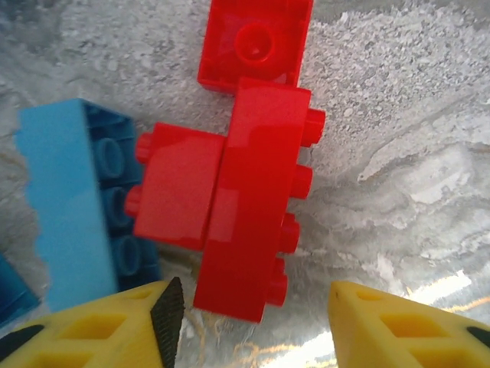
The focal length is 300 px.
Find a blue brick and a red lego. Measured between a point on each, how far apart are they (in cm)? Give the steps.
Blue brick: pixel (77, 143), depth ≈ 8.1 cm
Red lego: pixel (256, 37), depth ≈ 9.3 cm
Gap across the image ≈ 6.0 cm
Depth gap = 9.3 − 8.1 = 1.2 cm
Total distance = √(gap across the image² + depth gap²) = √(6.0² + 1.2²) = 6.1 cm
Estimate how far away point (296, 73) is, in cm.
9.3
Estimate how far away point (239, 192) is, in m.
0.079
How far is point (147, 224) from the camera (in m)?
0.081
